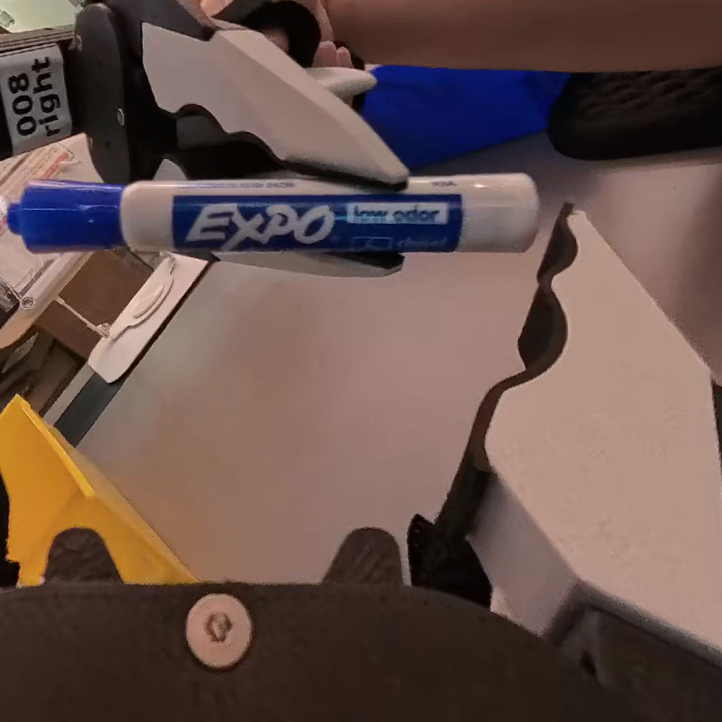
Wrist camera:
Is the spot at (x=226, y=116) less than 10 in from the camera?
yes
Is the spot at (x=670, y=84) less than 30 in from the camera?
yes
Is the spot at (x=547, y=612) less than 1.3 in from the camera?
no
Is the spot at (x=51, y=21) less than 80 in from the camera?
no
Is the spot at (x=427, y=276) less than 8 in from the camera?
no
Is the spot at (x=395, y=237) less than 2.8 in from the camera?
no
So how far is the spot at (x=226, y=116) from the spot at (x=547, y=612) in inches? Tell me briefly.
Somewhere around 4.8 in.
